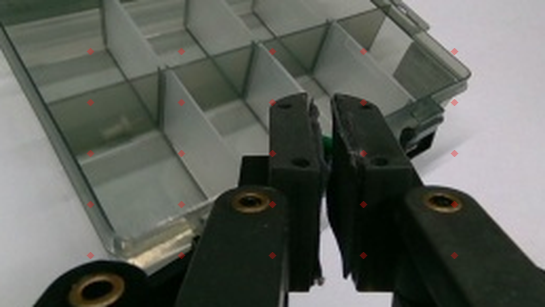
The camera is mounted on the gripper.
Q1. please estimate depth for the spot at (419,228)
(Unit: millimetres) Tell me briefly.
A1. The spot at (419,228) sits about 69 millimetres away.

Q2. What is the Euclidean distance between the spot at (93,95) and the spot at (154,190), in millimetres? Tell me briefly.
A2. Around 49 millimetres.

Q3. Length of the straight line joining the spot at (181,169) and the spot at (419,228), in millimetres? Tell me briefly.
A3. ~159 millimetres

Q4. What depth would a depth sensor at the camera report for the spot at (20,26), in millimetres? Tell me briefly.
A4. About 215 millimetres from the camera.

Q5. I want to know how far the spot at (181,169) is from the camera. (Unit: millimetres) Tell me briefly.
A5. Approximately 214 millimetres.

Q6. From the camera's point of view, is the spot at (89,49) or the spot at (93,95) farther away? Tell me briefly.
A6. It would be the spot at (89,49).

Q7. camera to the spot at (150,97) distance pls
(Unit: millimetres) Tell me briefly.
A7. About 202 millimetres.

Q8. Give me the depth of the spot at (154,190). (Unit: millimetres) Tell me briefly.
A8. 205 millimetres.

